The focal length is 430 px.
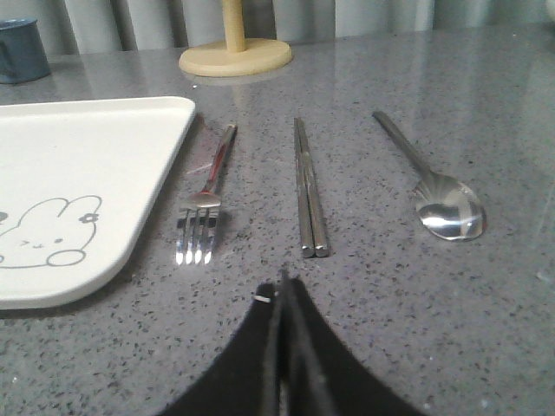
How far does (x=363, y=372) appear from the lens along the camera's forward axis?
0.07 metres

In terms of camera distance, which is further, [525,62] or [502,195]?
[525,62]

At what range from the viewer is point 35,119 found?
0.41m

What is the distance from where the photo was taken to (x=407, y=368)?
0.535ft

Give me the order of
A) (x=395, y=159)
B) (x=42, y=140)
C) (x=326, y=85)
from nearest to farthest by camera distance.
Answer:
(x=395, y=159) < (x=42, y=140) < (x=326, y=85)

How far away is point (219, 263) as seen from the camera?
0.730ft

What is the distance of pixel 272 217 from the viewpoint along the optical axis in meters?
0.25

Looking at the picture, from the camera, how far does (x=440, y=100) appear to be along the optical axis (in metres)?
0.39

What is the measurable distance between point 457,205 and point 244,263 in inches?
5.06

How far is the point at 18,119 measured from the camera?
41.6 cm

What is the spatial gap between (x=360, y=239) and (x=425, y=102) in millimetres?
216

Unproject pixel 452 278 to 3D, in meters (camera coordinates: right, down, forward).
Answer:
(0.083, 0.038, 0.202)

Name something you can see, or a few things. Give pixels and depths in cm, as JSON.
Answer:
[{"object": "spoon", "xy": [433, 187], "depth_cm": 26.6}, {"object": "fork", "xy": [206, 194], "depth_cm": 25.1}]

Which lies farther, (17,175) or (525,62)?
(525,62)

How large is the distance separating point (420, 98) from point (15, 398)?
1.237 ft

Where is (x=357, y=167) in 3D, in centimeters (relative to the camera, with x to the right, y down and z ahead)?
(5.8, -2.1, 29.8)

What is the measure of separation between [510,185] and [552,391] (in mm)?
145

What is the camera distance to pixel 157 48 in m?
0.66
